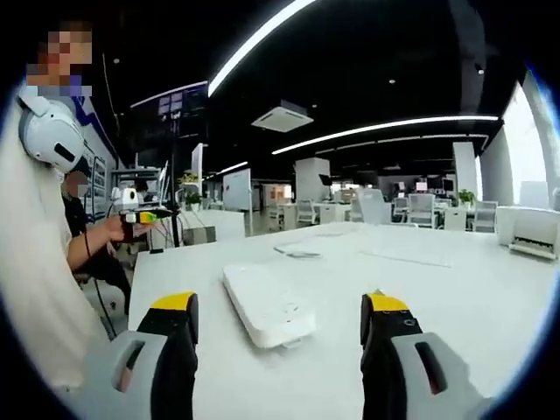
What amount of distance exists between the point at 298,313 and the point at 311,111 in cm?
400.3

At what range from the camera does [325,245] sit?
2.027ft

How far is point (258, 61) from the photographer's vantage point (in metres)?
1.91

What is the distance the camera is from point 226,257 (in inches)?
19.72

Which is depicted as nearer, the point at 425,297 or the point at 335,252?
the point at 425,297

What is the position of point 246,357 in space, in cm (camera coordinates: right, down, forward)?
(-3.5, 15.1, 14.8)

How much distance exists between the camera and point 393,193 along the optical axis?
4.89 meters

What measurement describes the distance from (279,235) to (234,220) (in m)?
1.50

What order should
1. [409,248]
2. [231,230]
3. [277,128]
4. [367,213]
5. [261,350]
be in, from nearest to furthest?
1. [261,350]
2. [409,248]
3. [367,213]
4. [231,230]
5. [277,128]

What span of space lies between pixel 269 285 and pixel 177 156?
39.80 inches

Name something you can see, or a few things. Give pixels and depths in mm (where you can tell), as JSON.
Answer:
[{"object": "power strip", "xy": [265, 304], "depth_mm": 197}, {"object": "white table", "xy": [490, 289]}]

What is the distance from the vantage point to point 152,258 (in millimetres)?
444

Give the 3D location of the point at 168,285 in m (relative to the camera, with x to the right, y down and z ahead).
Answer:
(-0.219, 0.143, 0.297)

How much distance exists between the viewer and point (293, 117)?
320.0 centimetres

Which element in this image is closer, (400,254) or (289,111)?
(400,254)

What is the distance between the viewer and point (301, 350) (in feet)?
0.52

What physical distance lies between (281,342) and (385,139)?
5646 millimetres

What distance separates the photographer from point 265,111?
9.999 ft
